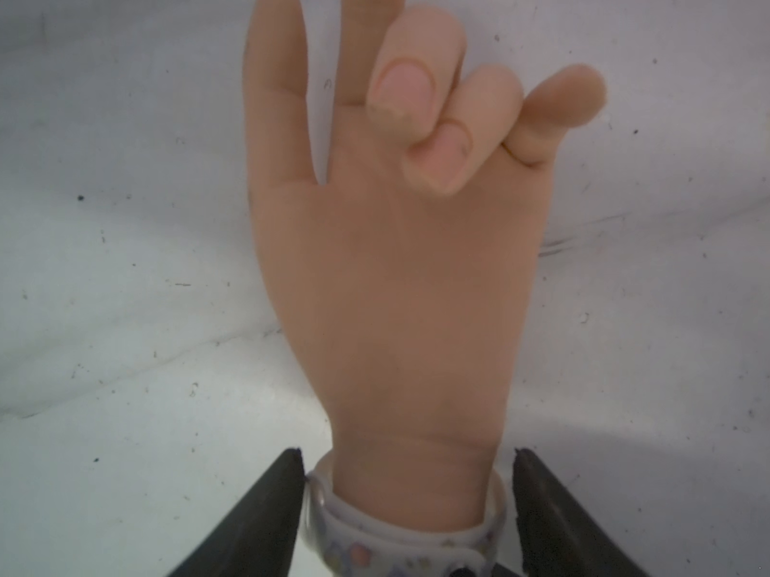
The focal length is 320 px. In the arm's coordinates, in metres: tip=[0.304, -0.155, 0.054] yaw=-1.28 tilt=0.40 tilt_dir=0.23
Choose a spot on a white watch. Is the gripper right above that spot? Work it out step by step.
White watch: at (397, 546)
Where the gripper would land: (411, 467)
Gap right in the picture ≈ -0.004 m
Gap up in the picture ≈ -0.011 m
Picture right, in the arm's axes = (cos(yaw), sin(yaw)) = (cos(-1.28), sin(-1.28)) = (0.287, -0.958)
Picture up, in the arm's axes = (-sin(yaw), cos(yaw)) = (0.958, 0.287)
Move = gap right * picture right + gap up * picture up = -0.004 * (0.287, -0.958) + (-0.011) * (0.958, 0.287) = (-0.012, 0.001) m
Target = tip + move = (0.304, -0.155) + (-0.012, 0.001) = (0.292, -0.154) m
Distance to move = sqrt((-0.012)^2 + 0.001^2) = 0.012 m
Lined up (within 0.02 m)? 0.012 < 0.02, so yes
